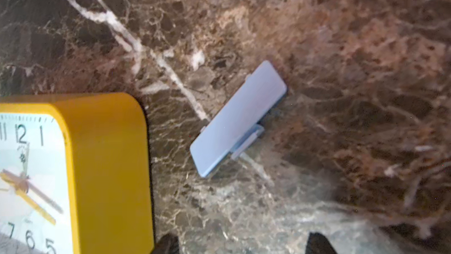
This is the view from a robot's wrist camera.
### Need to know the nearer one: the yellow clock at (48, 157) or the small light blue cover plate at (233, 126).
The small light blue cover plate

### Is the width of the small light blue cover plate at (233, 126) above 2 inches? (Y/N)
N

